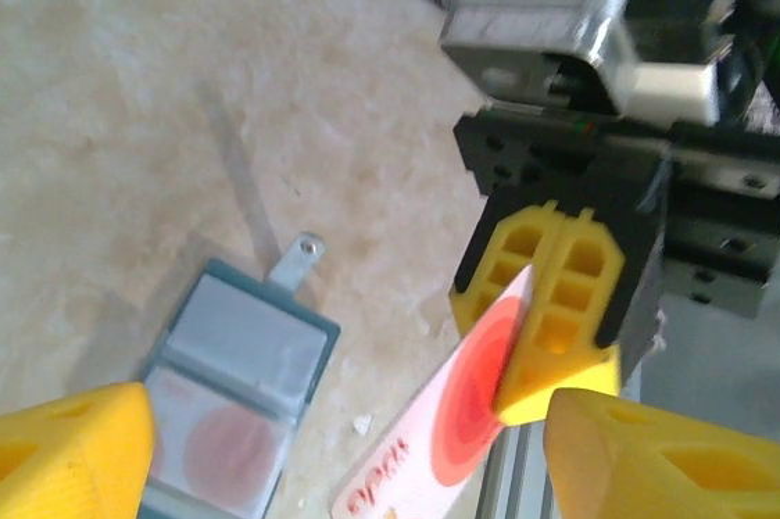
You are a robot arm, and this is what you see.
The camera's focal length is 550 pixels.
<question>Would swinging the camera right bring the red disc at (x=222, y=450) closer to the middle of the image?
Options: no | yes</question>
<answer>no</answer>
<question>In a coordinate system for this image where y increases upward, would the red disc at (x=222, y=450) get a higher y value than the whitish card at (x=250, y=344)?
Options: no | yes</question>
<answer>no</answer>
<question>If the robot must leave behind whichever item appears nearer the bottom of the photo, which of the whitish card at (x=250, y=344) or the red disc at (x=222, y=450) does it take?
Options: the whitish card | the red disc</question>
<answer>the whitish card</answer>
